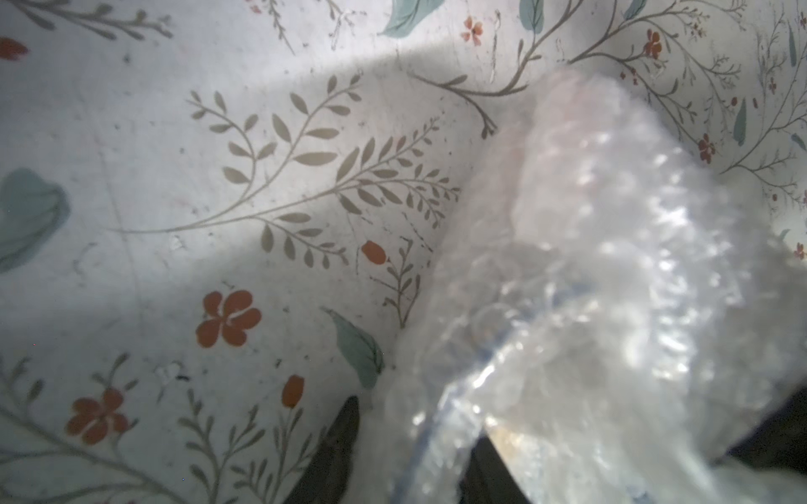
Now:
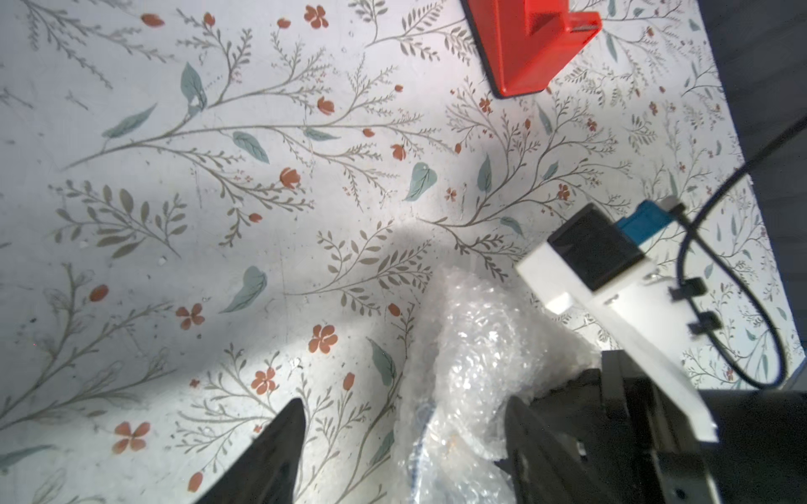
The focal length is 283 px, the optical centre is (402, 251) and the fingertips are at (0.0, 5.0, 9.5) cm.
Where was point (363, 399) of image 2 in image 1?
[325, 418]
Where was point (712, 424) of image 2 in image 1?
out of view
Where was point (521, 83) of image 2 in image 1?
out of view
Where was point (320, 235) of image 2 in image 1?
[196, 100]
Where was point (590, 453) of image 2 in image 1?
out of view
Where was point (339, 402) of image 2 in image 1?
[278, 431]
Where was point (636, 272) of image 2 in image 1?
out of view
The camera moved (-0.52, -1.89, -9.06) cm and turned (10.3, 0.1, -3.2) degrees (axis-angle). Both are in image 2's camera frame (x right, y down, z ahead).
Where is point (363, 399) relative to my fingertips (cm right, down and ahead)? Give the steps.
In image 1: (325, 418)
Lens distortion: small
Corrected for the turn = (325, 418) rotated by (-10.3, -0.1, 3.2) degrees = (302, 490)
Shift in y = 490 - 399 = 91 px
Pixels from centre = 490 - 251 = 239 px
Depth = (focal length × move down - pixels from centre × move ahead) / shift = (283 × (-1.89) - 239 × (-9.06)) / 91 = (-534.87 - (-2165.34)) / 91 = 1630.47 / 91 = 17.9 cm
Right of the camera ≈ -2.5 cm
Down from the camera ≈ 8.8 cm
Offset = (right, down, depth) - fingertips = (-2.5, 8.8, 17.9) - (0.0, 5.0, 9.5) = (-2.5, 3.8, 8.4) cm
Is that point where the fingertips would close? no
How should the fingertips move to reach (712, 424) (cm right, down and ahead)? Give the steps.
In image 1: out of view, so can't triangulate
Depth ≈ 10.2 cm
Right of the camera ≈ 11.2 cm
Down from the camera ≈ 5.9 cm
Offset = (right, down, depth) - fingertips = (11.2, 5.9, 10.2) - (0.0, 5.0, 9.5) = (11.2, 0.9, 0.7) cm
Is that point where the fingertips would close? no
